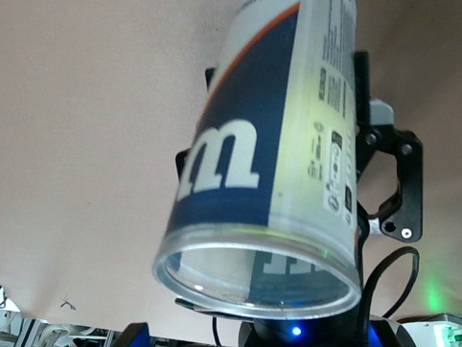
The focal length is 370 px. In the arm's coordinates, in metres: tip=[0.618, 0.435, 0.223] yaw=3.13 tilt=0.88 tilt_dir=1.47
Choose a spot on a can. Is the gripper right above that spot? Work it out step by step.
Can: pixel (258, 245)
Spot straight below the gripper: (296, 33)
Gap right in the image ~ 0.002 m
Gap up in the image ~ 0.071 m (as if seen from straight overhead; perspective puts the point's pixel below the landing spot)
Image right, in the arm's axes = (cos(yaw), sin(yaw)) = (cos(3.13), sin(3.13)) = (-1.000, 0.012)
Image up, in the arm's axes = (-sin(yaw), cos(yaw)) = (-0.012, -1.000)
Move = gap right * image right + gap up * image up = 0.002 * (-1.000, 0.012) + 0.071 * (-0.012, -1.000) = (-0.003, -0.071) m
New position = tip + move = (0.618, 0.435) + (-0.003, -0.071) = (0.615, 0.364) m
Distance to move = sqrt((-0.003)**2 + (-0.071)**2) = 0.071 m
Lined up (within 0.02 m)? 0.071 >= 0.02, so no
